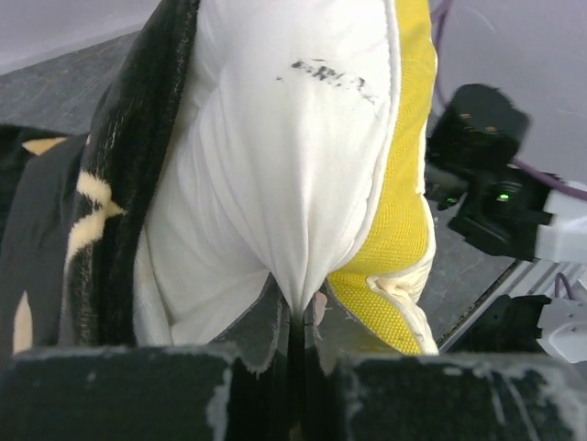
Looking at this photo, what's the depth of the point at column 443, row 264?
0.65 metres
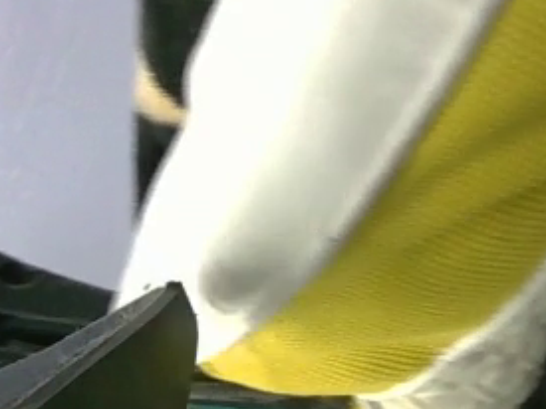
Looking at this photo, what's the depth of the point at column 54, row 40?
0.83 metres
